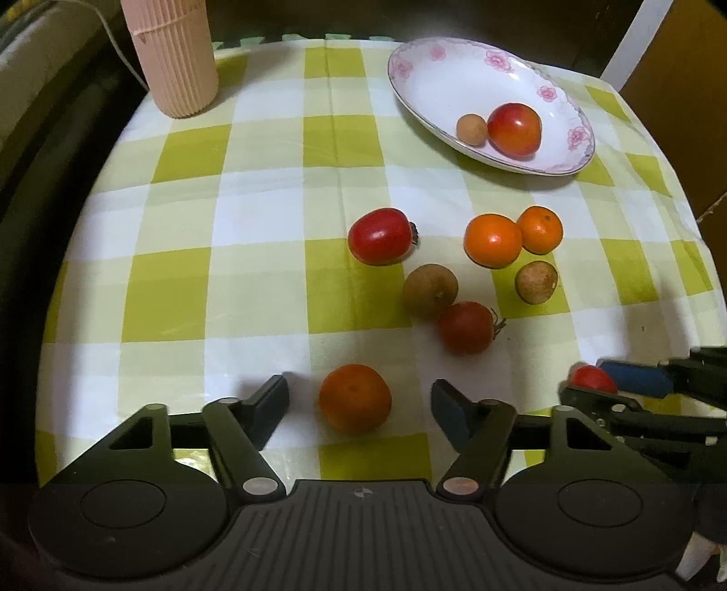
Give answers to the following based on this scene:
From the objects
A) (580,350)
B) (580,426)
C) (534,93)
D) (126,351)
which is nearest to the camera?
(580,426)

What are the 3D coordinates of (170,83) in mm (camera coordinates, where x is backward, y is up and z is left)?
(-184, 169, 145)

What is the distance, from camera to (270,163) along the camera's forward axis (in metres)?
0.213

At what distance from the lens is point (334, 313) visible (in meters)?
0.183

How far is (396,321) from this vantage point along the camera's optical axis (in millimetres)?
185

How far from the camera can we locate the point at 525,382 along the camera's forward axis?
180mm

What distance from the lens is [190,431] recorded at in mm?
84

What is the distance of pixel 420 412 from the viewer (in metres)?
0.170

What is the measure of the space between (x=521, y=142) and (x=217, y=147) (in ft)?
0.728

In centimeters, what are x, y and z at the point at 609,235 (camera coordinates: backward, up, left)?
(-22.4, 6.0, -20.6)

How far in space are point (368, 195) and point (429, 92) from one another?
0.424 ft

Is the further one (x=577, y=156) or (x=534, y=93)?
(x=534, y=93)

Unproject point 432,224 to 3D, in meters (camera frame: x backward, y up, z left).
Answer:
(-0.209, 0.053, -0.044)

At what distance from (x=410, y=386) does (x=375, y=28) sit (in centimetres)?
35.8

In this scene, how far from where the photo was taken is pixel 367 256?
18.1 cm

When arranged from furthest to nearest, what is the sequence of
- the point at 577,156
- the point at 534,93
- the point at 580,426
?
the point at 534,93
the point at 577,156
the point at 580,426

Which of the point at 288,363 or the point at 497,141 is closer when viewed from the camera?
the point at 288,363

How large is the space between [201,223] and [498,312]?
0.191 m

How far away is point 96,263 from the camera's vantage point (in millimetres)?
174

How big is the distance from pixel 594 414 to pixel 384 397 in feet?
0.372

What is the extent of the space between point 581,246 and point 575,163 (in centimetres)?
6.5

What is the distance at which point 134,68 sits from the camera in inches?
8.19

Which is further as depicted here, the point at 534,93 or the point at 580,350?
the point at 534,93
